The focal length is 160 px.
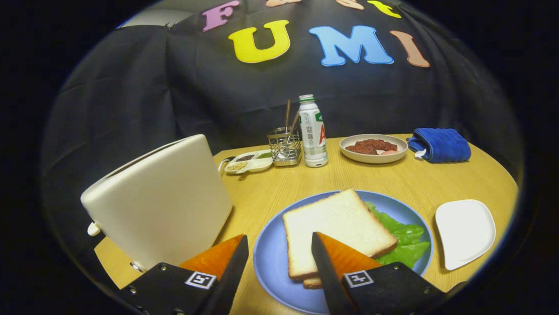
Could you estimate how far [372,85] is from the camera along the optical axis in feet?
1.940

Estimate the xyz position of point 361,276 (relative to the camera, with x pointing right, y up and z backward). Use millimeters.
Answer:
(43, -68, -54)

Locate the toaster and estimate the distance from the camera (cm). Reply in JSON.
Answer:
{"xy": [159, 203], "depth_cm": 13.8}

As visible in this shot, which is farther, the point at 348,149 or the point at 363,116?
the point at 363,116

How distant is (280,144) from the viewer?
0.460 metres

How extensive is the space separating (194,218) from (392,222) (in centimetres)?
26.5

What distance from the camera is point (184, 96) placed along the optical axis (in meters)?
0.752

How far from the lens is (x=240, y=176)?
17.81 inches

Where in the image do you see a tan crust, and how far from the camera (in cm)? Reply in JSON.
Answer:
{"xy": [338, 228], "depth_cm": 16.4}

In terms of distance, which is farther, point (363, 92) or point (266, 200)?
point (363, 92)

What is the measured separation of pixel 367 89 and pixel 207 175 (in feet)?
2.422

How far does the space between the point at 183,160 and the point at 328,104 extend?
2.164ft

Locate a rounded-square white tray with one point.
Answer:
[465,231]

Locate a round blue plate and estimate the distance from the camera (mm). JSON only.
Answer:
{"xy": [270, 258], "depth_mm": 158}

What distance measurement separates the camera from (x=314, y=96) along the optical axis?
0.680 meters

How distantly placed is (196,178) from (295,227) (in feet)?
0.509

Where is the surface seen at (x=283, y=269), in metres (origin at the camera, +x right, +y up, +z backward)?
(0.004, -0.144, -0.145)

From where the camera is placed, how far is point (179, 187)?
17.3cm

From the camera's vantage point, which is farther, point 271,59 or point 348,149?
point 271,59

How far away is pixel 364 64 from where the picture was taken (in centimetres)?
55.8

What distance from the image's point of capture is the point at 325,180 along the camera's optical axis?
1.162 ft
